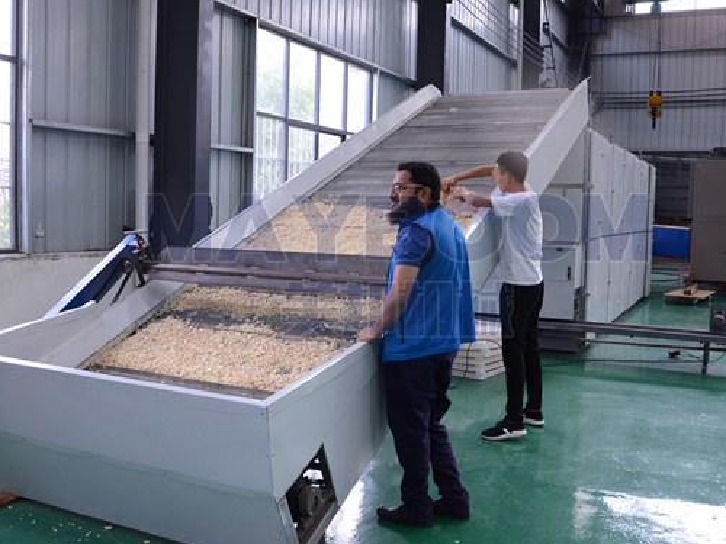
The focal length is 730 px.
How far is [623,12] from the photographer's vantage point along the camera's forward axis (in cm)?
1983

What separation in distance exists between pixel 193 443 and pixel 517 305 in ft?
7.89

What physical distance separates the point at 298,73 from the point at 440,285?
670cm

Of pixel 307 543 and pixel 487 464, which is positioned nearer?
pixel 307 543

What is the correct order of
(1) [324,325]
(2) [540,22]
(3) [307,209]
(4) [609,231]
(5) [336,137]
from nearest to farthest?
(1) [324,325] < (3) [307,209] < (4) [609,231] < (5) [336,137] < (2) [540,22]

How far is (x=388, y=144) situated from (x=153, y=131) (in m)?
2.33

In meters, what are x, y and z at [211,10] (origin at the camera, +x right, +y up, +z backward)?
(-1.40, 2.42, -6.78)

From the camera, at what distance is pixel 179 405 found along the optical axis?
262 centimetres

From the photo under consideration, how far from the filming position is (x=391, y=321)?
3.07 meters

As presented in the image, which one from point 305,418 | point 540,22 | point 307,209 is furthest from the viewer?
point 540,22

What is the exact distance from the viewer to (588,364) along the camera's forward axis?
675cm

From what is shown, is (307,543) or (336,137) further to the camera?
(336,137)

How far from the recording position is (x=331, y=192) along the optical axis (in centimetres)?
553

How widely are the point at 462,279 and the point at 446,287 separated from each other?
17 cm

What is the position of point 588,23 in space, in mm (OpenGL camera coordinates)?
(6249, 6872, -19818)

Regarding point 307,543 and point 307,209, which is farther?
point 307,209

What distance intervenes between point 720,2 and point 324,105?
1422cm

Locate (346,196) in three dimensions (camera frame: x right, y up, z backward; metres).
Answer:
(-0.12, 0.55, -5.32)

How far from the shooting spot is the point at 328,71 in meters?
9.89

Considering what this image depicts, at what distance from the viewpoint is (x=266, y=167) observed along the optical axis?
344 inches

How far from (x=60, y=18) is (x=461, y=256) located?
184 inches

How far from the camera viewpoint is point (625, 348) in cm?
761

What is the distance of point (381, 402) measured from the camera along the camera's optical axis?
331 centimetres
